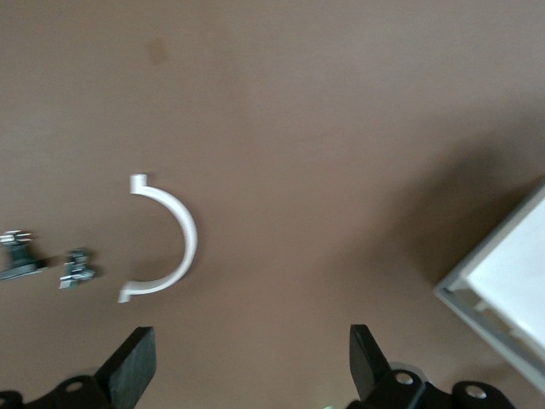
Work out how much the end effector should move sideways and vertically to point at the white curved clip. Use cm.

18 cm to the left and 7 cm up.

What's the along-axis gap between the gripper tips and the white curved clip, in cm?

30 cm.

